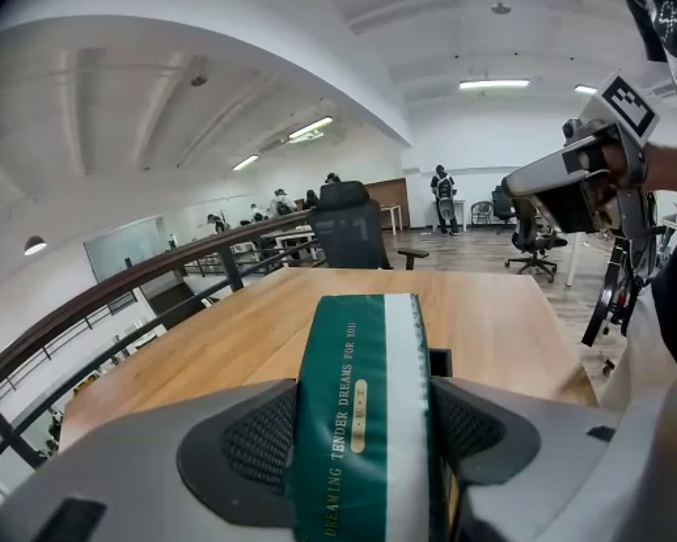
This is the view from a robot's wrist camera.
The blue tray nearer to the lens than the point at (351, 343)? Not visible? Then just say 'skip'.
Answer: skip
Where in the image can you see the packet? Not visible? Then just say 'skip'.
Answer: (362, 444)
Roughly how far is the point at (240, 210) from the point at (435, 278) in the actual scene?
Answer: 7069 mm
